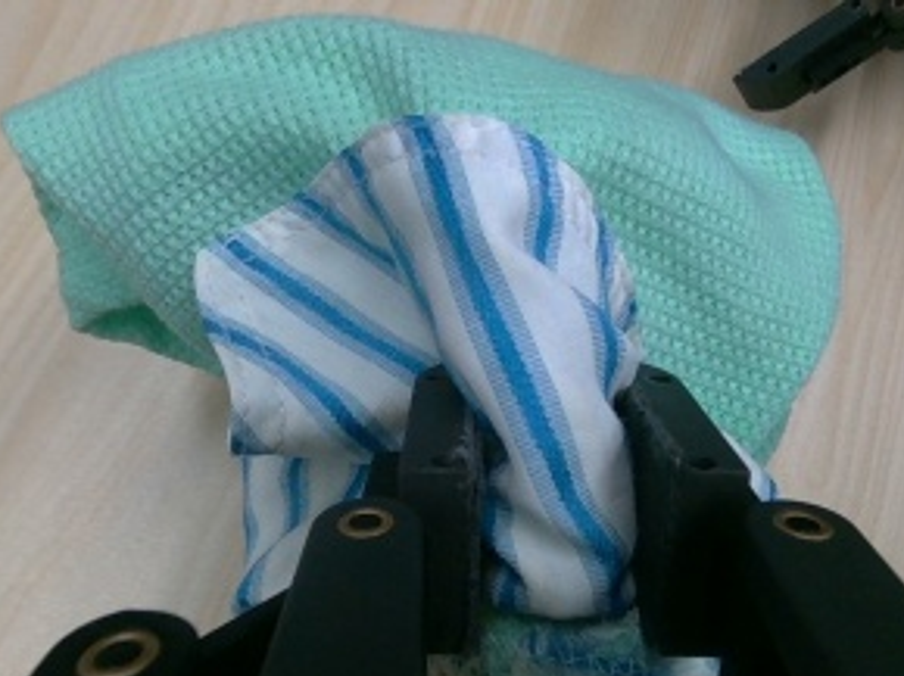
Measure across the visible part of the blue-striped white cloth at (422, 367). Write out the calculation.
True size ~ 5.8 cm
Endpoints: (226, 367), (634, 367)
Size in pixels = 634 - 226 = 408 px
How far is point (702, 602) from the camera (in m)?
0.078
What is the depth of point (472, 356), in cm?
8.6
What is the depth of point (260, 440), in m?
0.099
